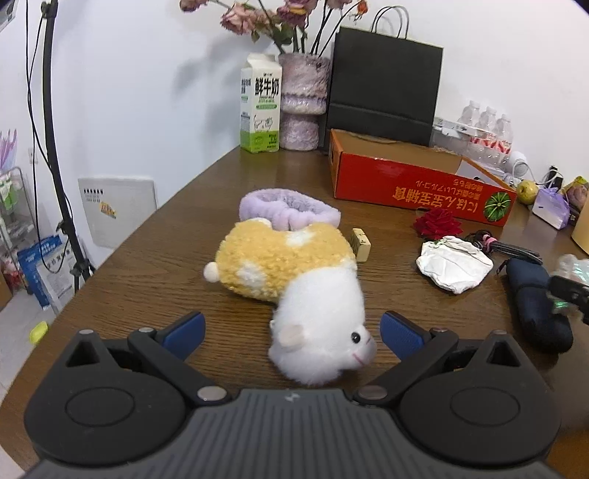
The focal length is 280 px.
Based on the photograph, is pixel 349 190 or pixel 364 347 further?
pixel 349 190

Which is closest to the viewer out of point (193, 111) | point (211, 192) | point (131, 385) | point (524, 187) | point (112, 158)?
point (131, 385)

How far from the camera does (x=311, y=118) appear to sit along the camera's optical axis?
1.987ft

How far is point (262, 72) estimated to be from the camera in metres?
0.510

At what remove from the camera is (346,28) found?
1.572 ft

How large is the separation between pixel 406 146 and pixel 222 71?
54.0 centimetres

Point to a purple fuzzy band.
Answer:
[291, 208]

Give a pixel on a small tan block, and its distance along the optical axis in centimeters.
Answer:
(361, 240), 26.5 centimeters

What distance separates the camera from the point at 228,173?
1.556 ft

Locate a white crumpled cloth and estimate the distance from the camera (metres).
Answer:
(455,264), 0.262 metres

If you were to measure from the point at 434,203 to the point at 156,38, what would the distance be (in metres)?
0.895

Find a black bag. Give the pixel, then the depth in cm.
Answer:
(383, 81), 53.2 cm

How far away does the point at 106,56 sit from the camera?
0.619 metres

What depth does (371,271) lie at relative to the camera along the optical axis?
0.261 meters

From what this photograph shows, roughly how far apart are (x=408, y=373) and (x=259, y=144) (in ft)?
1.992

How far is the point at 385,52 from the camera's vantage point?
19.41 inches

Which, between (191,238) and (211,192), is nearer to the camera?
(191,238)

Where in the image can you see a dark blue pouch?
[534, 302]

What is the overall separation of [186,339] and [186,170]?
2.708ft

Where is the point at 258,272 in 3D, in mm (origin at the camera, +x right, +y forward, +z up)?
(-24, 188, -19)

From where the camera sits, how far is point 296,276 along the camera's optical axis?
17.7cm

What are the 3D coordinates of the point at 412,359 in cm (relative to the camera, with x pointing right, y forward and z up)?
(3.7, 7.5, -3.6)

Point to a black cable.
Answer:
[504,249]
